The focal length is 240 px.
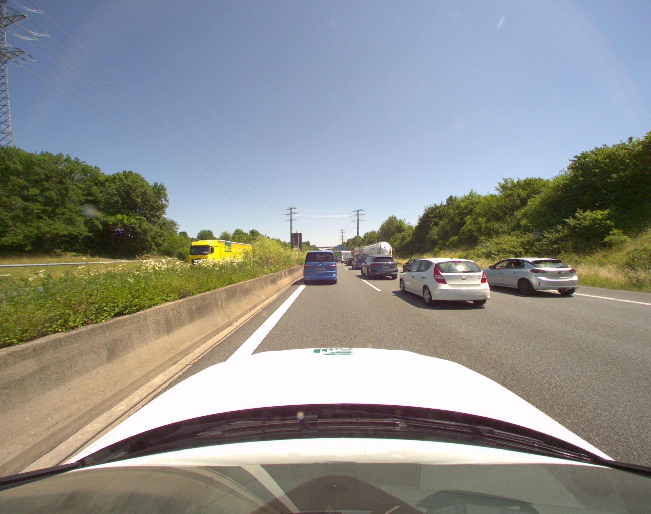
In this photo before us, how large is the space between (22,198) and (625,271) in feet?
232

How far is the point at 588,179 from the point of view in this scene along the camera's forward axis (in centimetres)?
2130

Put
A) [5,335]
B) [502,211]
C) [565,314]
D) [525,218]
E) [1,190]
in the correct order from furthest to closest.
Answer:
[1,190] → [502,211] → [525,218] → [565,314] → [5,335]

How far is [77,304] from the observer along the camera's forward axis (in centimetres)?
263

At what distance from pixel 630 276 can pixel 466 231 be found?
27641 mm

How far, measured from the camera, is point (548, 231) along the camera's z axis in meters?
22.1

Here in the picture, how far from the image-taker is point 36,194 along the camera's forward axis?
37.3 metres

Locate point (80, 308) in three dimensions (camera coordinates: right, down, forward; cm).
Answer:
(-269, 57, 263)

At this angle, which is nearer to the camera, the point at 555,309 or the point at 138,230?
the point at 555,309

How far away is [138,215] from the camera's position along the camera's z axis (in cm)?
5130

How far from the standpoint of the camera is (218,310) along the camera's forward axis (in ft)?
17.7

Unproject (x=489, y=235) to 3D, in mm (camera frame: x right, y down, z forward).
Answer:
(20876, -2587, 31833)

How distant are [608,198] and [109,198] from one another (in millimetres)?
70414

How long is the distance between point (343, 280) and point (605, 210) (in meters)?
19.9

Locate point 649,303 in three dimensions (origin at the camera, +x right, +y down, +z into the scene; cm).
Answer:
(960, 143, 732)

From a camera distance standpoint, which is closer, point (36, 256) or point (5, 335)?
point (5, 335)

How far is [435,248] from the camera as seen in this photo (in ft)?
151

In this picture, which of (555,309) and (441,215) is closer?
(555,309)

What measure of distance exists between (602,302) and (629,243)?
1459 cm

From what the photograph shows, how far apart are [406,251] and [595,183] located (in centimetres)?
3992

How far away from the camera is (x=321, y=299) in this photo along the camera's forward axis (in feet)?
28.9

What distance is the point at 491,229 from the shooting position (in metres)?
32.1

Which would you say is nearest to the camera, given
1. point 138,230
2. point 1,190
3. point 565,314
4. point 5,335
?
point 5,335
